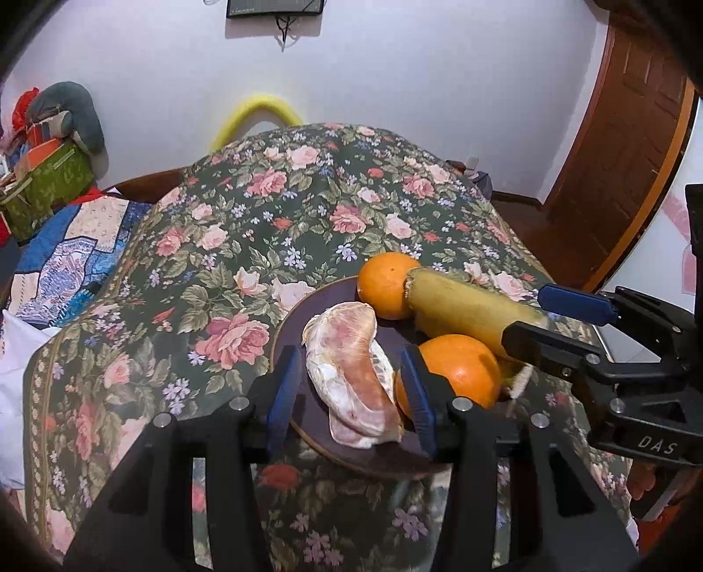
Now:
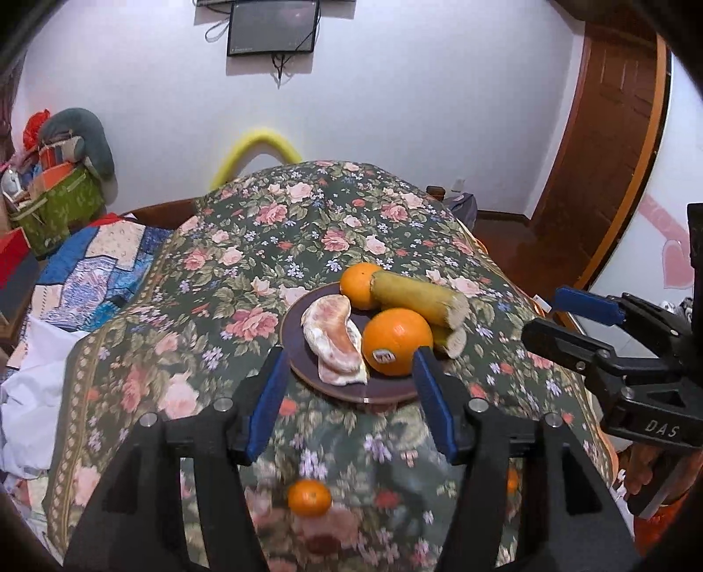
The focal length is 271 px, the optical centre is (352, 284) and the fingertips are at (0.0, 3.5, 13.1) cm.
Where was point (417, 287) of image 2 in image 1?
[483, 300]
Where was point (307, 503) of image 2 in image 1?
out of view
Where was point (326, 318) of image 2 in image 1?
[341, 344]
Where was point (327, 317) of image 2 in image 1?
[342, 342]
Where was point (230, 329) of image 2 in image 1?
[201, 348]
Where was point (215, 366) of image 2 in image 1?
[179, 410]
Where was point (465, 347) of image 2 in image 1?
[527, 382]
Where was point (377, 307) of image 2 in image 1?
[409, 316]
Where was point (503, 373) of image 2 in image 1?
[558, 405]
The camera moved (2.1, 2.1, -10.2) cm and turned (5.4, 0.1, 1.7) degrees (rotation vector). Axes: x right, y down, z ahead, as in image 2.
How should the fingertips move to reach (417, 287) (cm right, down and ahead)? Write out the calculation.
In image 1: (483, 300)
Lens distortion: too large to triangulate
Depth ~ 26.5 cm
Right of the camera = (x - centre x) * depth / focal length = (417 - 352) * 26.5 / 271 = 6.4 cm
Down from the camera = (y - centre y) * depth / focal length = (287 - 284) * 26.5 / 271 = 0.3 cm
Offset = (right, down, depth) - fingertips = (6.4, 0.3, 26.5) - (0.0, 3.5, 13.1) = (6.4, -3.2, 13.4) cm
Between the fingers? no
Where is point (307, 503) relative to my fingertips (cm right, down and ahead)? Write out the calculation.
In image 1: out of view, so can't triangulate
Depth ~ 14.7 cm
Right of the camera ~ -3.3 cm
Down from the camera ~ 16.0 cm
Offset = (right, down, depth) - fingertips = (-3.3, 16.0, 14.7) - (0.0, 3.5, 13.1) = (-3.3, 12.5, 1.6) cm
Between the fingers? no
